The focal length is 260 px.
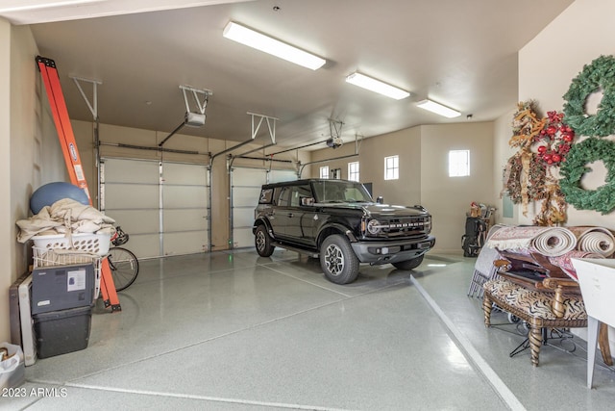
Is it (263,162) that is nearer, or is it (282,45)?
(282,45)

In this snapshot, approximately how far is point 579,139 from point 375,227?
2.37 m

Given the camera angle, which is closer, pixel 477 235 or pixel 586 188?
pixel 586 188

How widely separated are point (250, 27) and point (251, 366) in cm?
329

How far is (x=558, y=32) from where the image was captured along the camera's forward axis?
272 centimetres

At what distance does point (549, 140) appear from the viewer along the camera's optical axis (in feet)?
9.12

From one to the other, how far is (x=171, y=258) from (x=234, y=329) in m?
4.89

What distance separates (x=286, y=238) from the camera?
5668mm

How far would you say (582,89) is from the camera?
2.33m

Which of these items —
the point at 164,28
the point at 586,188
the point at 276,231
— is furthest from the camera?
the point at 276,231

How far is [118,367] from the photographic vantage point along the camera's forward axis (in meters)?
2.09

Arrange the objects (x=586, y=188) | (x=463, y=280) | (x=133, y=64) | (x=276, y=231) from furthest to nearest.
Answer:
(x=276, y=231) > (x=463, y=280) > (x=133, y=64) > (x=586, y=188)

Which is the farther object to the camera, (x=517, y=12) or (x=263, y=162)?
(x=263, y=162)

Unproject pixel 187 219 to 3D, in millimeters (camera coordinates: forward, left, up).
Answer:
(7500, 3386, -408)

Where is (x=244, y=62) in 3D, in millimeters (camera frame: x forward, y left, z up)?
(3580, 850, 1934)

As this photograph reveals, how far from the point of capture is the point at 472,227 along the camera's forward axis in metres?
6.08

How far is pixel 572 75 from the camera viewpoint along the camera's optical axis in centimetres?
256

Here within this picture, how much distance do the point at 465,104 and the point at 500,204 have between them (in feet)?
8.22

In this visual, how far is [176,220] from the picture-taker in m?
7.30

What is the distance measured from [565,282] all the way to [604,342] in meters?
0.62

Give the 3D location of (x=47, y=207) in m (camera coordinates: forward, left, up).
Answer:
(2.53, 2.48, -0.02)

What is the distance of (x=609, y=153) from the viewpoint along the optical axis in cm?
212

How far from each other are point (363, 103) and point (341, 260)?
10.1 ft
